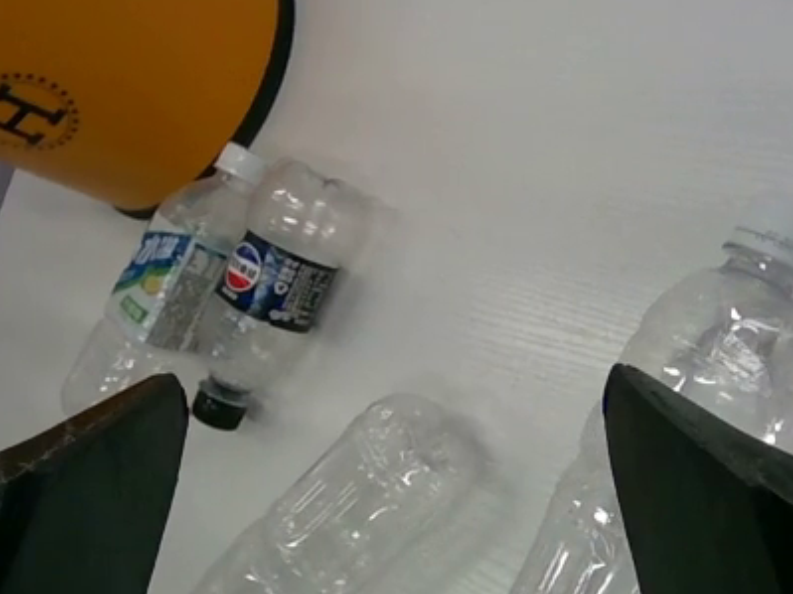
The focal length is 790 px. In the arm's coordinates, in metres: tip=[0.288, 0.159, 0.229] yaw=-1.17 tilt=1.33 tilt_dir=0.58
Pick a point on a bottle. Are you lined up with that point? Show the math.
Bottle: pixel (159, 298)
Spot straight below the gripper: (723, 500)
Error right in the image ≈ -0.280 m
Error up in the image ≈ 0.129 m
Image right, in the arm's axes = (cos(yaw), sin(yaw)) = (cos(-1.17), sin(-1.17)) = (0.390, -0.921)
Image up, in the arm's axes = (-sin(yaw), cos(yaw)) = (0.921, 0.390)
Move = error right × image right + error up × image up = -0.280 × (0.390, -0.921) + 0.129 × (0.921, 0.390) = (0.010, 0.308) m
Goal = tip + move = (0.288, 0.159) + (0.010, 0.308) = (0.298, 0.467) m
Distance to move = √(0.010² + 0.308²) = 0.308 m
Lined up (within 0.02 m)? 0.308 ≥ 0.02, so no
